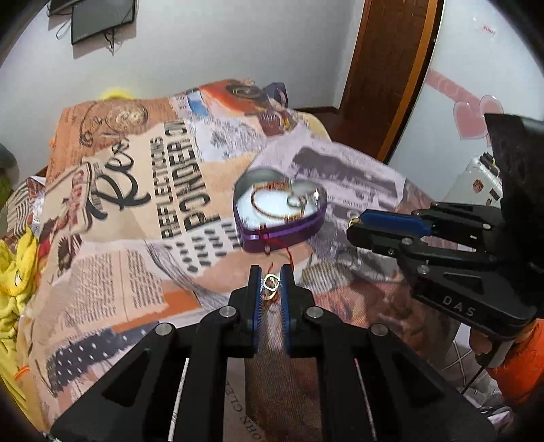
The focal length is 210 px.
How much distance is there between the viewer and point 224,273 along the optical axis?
0.183 m

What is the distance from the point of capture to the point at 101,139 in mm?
349

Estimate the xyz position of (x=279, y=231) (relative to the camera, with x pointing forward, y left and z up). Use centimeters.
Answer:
(18.6, -0.6, -1.1)

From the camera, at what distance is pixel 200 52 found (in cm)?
97.7

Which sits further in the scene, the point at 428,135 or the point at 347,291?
the point at 428,135

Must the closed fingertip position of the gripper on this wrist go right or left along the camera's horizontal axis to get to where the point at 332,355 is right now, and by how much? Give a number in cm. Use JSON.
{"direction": "right", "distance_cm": 2.0}

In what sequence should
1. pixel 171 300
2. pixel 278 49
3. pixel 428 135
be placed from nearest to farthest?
pixel 171 300 → pixel 428 135 → pixel 278 49

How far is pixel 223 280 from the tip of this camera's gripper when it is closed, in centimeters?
6.7

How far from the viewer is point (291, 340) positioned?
68 millimetres

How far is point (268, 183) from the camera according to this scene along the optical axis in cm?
24.0

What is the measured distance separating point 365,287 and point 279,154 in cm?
23.1

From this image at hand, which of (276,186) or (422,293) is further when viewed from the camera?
(276,186)

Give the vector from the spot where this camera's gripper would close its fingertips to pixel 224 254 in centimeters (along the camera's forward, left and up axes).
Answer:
(6.8, 4.7, 0.0)

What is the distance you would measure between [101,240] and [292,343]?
213 millimetres

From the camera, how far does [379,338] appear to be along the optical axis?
6.0cm

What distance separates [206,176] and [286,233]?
0.490ft

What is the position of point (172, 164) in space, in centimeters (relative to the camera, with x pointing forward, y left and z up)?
(28.4, 15.3, 8.4)

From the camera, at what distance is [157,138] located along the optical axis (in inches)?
12.00

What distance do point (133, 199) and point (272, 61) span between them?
1.619m

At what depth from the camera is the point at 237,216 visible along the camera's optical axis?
189 mm

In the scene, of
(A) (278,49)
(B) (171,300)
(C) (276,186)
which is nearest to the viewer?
(B) (171,300)

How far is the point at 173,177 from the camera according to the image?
27.0 cm

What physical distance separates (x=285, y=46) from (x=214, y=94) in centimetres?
115.4

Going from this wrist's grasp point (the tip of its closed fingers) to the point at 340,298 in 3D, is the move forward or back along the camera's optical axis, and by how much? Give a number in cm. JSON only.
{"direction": "forward", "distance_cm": 4.1}

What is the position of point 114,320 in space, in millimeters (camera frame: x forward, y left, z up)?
(110, 120, -77)

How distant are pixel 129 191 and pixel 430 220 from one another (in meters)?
0.342
